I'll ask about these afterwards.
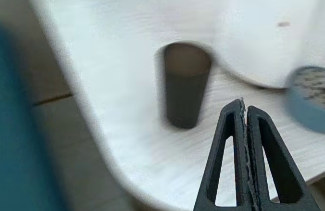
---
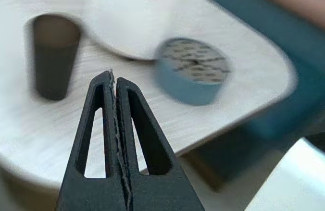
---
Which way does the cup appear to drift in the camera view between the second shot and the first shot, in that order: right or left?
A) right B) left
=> A
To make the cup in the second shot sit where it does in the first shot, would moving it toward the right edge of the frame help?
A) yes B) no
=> A
